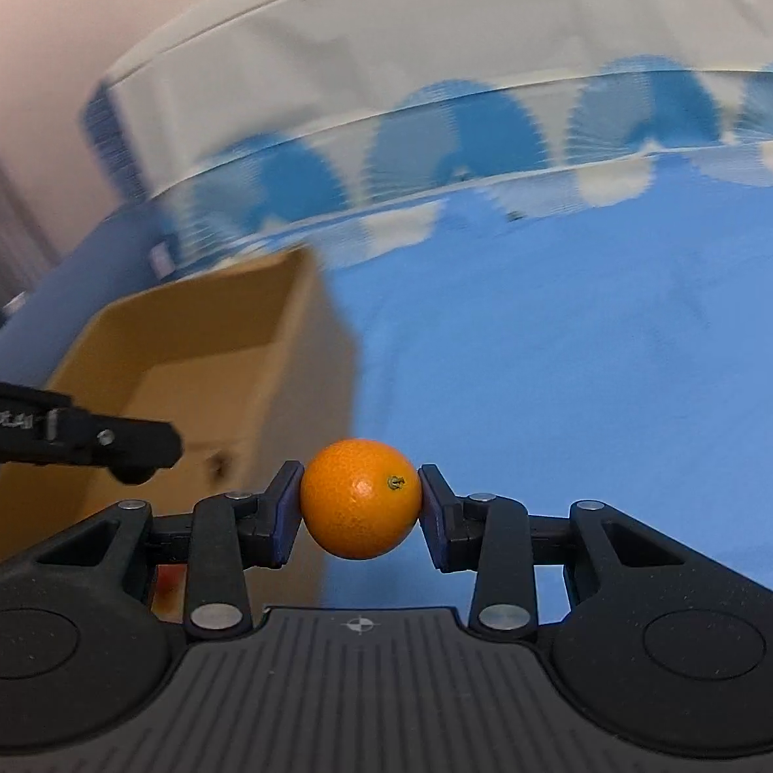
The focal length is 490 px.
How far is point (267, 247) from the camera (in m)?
0.729
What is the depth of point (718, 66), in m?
0.469
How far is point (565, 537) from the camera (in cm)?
8.7
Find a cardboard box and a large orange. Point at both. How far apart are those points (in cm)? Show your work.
Cardboard box: at (241, 355), depth ≈ 51.7 cm
Large orange: at (361, 491), depth ≈ 11.7 cm
Gap across the image ≈ 13.4 cm
Depth gap = 51.7 − 11.7 = 40.0 cm
Straight-line distance = √(gap across the image² + depth gap²) = √(13.4² + 40.0²) = 42.2 cm
